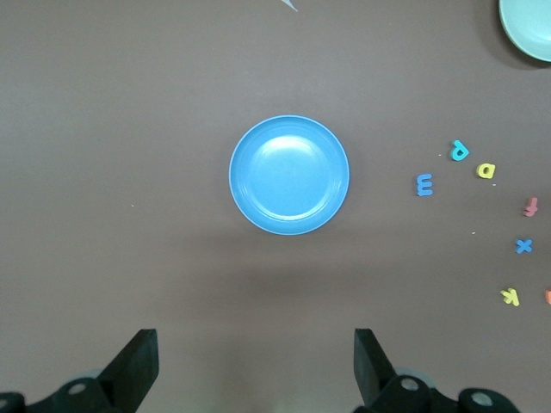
Input: How far off is the spot at (x=323, y=62) from whoever took this picture in centimeters? Number only.
Output: 54.0
Input: depth from camera for the blue plate seen at (x=289, y=175)
Give it in centimeters. Number only.
Output: 56.6
Input: Camera distance of the spot at (x=219, y=110) in centimeters? Number only.
Output: 55.9
Input: How far into the scene is the spot at (x=101, y=280), counting from the camera in centimeters? Number only.
Output: 61.9
Input: I want to know how far the spot at (x=514, y=258) is from the camera. Give it in centimeters. Number only.
Output: 58.4
